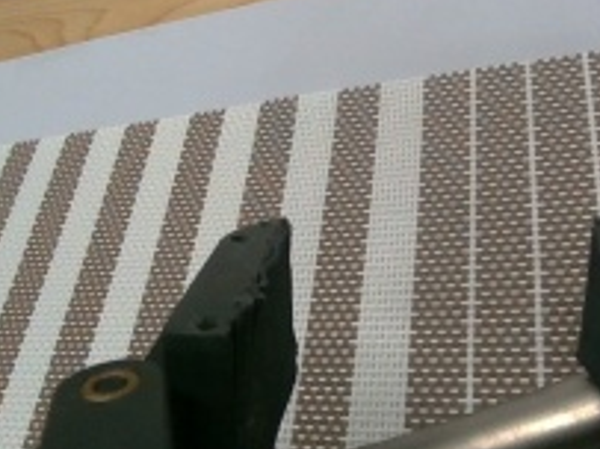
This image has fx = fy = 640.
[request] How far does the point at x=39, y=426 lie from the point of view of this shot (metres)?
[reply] 0.154 metres.
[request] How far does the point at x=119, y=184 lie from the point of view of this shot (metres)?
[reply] 0.185 metres.
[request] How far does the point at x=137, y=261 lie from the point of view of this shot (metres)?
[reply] 0.166 metres.
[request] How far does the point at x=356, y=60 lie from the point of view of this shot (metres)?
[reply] 0.168 metres.
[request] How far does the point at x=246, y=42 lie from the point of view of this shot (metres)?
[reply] 0.192 metres.
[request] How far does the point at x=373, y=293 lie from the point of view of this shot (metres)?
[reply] 0.132 metres.
